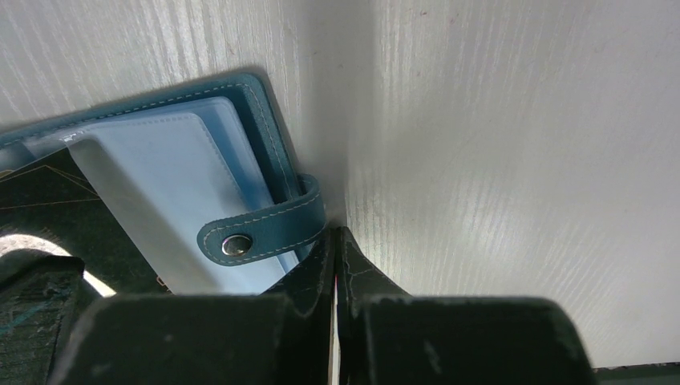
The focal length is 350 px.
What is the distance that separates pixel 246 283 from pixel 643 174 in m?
0.177

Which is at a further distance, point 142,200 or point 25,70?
point 142,200

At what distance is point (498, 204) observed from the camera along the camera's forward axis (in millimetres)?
147

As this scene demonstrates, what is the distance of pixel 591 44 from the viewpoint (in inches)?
4.28

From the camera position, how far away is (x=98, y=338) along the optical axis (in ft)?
0.104

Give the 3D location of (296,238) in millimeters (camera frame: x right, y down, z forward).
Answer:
(-15, 16, 122)

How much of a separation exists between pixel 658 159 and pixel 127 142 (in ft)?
0.658

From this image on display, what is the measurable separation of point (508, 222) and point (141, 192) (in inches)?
5.99

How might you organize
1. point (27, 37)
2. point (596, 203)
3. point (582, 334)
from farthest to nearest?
point (582, 334) > point (596, 203) > point (27, 37)

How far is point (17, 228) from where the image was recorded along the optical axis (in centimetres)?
12.0

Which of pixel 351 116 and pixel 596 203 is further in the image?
pixel 596 203

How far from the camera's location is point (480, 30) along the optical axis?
10.4cm

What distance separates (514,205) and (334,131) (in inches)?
3.35

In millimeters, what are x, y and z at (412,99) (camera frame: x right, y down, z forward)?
(25, -32, 116)

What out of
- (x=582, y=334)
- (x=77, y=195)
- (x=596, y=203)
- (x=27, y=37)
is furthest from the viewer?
(x=582, y=334)

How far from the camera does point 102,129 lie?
11.3cm

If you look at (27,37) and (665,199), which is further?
(665,199)

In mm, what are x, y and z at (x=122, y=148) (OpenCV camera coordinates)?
(-74, -15, 118)

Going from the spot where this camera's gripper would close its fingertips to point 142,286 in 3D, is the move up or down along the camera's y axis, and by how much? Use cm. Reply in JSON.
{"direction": "down", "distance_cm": 2.5}

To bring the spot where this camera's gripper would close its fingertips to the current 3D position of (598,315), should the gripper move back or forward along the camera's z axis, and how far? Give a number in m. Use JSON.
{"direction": "forward", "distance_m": 0.055}

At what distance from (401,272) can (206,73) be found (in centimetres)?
12.1

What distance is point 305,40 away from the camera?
0.103m

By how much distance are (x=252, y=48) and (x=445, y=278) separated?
137 millimetres

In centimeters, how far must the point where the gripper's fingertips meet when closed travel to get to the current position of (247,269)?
4.3

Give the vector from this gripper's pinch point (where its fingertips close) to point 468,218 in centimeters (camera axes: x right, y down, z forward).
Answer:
(5.8, -0.6, 0.1)

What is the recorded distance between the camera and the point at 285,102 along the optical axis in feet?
0.374

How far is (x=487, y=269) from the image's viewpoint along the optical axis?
0.562 feet
